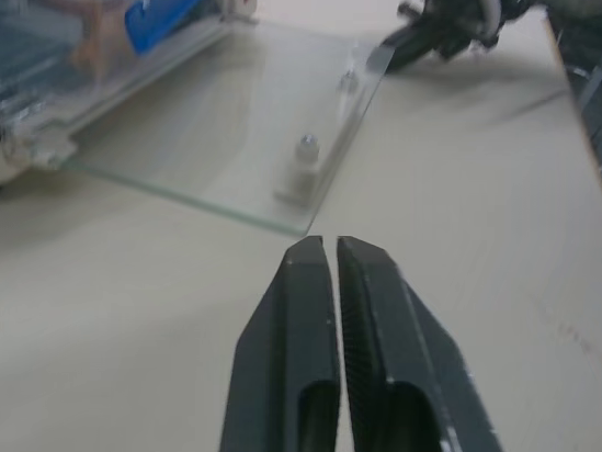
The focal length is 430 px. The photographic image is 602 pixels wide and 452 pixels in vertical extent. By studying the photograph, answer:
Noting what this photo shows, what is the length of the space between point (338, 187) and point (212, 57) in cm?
17.8

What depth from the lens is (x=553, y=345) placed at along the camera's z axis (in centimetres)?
18.4

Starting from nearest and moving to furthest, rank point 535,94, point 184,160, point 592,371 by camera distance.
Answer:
point 592,371 < point 184,160 < point 535,94

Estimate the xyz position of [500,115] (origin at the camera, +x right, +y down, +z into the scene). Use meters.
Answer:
(0.154, -0.085, 0.331)

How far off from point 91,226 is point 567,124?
1.117 feet

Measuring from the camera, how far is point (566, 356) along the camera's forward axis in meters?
0.181

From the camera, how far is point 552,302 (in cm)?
20.1

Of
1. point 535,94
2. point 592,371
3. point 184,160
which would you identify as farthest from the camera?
point 535,94

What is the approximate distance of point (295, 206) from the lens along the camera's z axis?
22.5cm

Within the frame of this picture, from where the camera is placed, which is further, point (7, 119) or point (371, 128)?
point (371, 128)

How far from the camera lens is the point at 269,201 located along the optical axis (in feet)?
0.745

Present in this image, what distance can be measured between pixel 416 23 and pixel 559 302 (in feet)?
0.883

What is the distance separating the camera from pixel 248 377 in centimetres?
6.3

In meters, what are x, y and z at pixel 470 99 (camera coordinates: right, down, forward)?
(0.135, -0.101, 0.343)

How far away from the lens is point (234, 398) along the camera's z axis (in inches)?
2.43

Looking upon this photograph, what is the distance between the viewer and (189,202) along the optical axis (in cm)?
22.2

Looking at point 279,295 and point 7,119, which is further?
point 7,119

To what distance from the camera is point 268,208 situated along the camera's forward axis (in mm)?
223

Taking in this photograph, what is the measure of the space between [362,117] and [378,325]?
10.08 inches

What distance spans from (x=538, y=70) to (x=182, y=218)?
0.356m

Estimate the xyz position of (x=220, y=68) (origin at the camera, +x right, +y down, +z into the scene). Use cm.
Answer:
(-6.2, -12.2, 33.3)

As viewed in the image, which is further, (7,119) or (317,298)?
(7,119)

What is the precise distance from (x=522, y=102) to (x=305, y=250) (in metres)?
0.335
